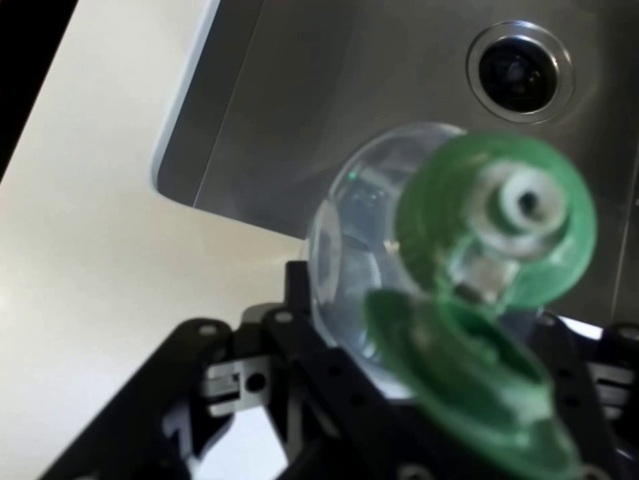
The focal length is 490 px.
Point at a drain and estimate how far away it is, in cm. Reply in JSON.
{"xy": [518, 61], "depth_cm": 54.3}
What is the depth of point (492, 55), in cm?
53.7
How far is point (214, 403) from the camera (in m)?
0.12
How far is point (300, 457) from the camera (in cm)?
8.3
